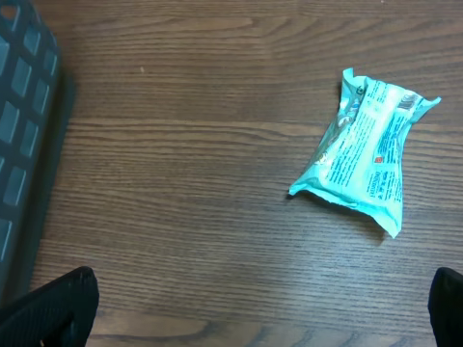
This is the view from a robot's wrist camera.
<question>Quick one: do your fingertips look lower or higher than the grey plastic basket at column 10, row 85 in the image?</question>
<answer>lower</answer>
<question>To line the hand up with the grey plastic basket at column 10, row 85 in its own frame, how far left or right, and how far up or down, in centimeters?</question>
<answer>left 16.2 centimeters, up 3.6 centimeters</answer>
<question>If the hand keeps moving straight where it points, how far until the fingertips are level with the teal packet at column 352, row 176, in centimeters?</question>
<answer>about 12.6 centimeters</answer>
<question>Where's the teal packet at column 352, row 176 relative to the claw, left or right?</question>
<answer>right</answer>
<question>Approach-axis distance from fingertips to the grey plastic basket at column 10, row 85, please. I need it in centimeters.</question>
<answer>about 13.6 centimeters</answer>
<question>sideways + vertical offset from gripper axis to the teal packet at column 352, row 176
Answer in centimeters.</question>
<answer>right 6.6 centimeters, down 2.6 centimeters</answer>
